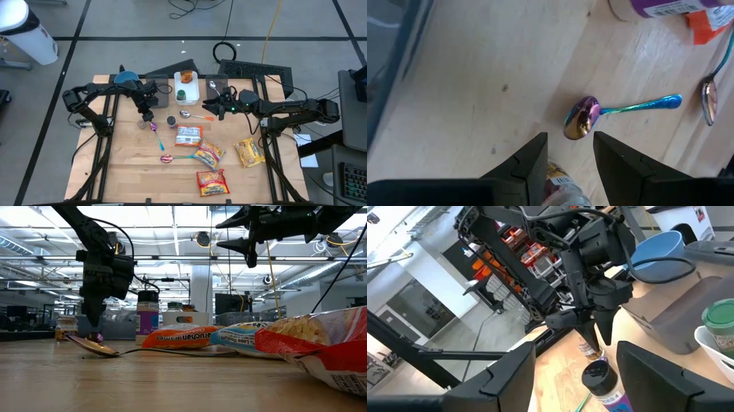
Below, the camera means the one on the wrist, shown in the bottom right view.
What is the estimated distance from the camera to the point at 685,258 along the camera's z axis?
0.507m

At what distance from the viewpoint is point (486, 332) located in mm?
4176

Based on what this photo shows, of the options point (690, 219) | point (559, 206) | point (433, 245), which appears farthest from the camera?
point (433, 245)

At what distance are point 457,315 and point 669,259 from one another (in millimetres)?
5125

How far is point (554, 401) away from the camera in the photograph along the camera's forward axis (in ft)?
1.573

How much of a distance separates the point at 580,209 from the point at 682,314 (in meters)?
0.220

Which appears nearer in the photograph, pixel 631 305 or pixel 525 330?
pixel 631 305

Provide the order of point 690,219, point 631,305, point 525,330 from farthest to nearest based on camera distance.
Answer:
point 525,330, point 690,219, point 631,305

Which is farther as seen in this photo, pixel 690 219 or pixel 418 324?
pixel 418 324

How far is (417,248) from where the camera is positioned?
4591 mm

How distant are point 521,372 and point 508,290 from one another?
104.29 inches

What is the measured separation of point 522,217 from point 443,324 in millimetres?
5127

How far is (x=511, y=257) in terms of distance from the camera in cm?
56.1

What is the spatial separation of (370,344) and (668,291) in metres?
5.321

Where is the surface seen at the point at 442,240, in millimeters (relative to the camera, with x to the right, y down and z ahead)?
(-2220, -1391, 4624)

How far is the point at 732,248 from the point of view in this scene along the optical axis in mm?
387

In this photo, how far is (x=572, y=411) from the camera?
42.4 cm

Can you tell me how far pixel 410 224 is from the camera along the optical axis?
4.069m

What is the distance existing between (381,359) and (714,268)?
5376 millimetres

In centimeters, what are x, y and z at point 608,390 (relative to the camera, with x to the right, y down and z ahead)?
(7.5, 10.6, 28.9)

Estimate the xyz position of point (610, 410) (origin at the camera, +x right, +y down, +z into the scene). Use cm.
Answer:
(8.3, 14.0, 30.7)

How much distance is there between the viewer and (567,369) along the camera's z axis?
0.534m

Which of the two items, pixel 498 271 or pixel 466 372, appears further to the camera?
pixel 466 372
